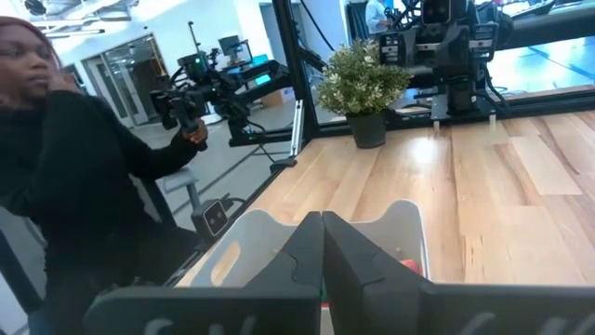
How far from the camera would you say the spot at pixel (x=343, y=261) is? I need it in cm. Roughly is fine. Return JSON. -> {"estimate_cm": 7}
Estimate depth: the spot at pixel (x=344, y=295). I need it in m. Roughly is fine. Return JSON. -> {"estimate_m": 0.07}
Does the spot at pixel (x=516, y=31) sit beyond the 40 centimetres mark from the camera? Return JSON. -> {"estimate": true}
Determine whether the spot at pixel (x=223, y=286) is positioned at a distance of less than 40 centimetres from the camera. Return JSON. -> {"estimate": true}
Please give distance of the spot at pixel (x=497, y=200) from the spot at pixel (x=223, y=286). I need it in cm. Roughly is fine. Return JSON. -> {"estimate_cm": 36}
